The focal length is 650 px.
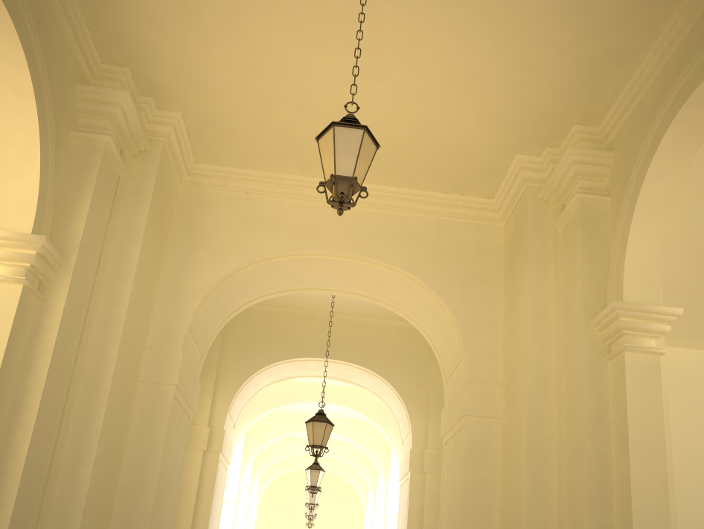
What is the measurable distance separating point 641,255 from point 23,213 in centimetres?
591

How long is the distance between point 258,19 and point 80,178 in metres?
2.41

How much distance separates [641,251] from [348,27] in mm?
3597

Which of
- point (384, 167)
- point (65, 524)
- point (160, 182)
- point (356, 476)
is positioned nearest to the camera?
point (65, 524)

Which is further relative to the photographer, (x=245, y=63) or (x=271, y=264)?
(x=271, y=264)

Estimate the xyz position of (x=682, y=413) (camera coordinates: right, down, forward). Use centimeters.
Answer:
(669, 300, 1281)

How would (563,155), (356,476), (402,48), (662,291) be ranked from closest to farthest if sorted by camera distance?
(402,48) < (563,155) < (662,291) < (356,476)

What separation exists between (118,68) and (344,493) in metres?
28.8

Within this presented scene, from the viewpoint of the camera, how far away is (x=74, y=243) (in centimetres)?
665

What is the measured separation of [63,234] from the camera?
6687mm

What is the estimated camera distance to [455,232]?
908 cm

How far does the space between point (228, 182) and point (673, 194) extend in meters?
5.47

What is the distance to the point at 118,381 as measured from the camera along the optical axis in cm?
705

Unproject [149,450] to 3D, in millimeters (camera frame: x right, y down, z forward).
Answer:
(-2381, 2172, 7476)

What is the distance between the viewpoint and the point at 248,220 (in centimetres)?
893

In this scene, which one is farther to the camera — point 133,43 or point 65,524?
point 133,43

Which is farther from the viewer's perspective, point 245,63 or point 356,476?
point 356,476

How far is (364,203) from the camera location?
29.8ft

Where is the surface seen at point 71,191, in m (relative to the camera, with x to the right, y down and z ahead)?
(-2.88, -0.74, 6.91)

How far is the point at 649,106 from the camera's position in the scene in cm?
667

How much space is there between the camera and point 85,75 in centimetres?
740

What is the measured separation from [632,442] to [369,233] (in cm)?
445

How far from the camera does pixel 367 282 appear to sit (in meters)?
9.49
